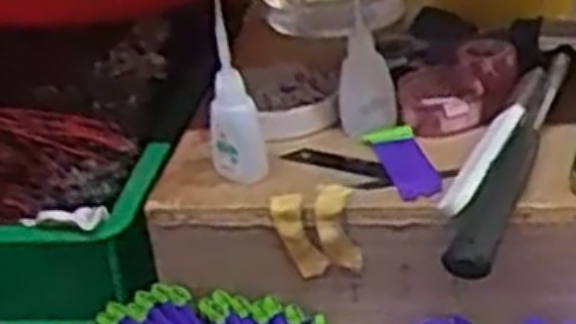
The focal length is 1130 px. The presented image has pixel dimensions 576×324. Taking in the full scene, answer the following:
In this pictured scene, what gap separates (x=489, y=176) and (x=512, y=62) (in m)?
0.145

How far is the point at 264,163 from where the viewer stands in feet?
2.199

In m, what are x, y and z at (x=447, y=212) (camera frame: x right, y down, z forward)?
(0.086, 0.027, 0.604)

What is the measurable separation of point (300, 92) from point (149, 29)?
0.175 metres

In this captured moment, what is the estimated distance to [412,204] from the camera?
0.620 metres

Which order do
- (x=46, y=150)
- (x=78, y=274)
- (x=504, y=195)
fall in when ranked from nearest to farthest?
(x=504, y=195), (x=78, y=274), (x=46, y=150)

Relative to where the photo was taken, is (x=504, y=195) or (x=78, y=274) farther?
(x=78, y=274)

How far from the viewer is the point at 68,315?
688 millimetres

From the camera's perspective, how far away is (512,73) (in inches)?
28.48

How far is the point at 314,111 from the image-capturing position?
2.312 ft

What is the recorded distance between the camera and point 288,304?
652mm

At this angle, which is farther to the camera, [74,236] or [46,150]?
[46,150]

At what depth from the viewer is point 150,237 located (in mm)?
655

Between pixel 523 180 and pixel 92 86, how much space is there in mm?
347

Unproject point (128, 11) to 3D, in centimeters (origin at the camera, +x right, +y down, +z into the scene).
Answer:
(-11.9, -11.2, 85.4)

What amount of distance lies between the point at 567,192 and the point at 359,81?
14.4cm

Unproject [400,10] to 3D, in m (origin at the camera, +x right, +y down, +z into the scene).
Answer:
(0.086, -0.116, 0.861)

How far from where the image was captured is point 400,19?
0.865 metres

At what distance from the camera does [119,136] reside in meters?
0.728

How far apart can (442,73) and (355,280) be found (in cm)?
15.0

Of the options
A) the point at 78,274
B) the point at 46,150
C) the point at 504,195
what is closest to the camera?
the point at 504,195

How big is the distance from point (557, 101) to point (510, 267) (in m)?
0.126
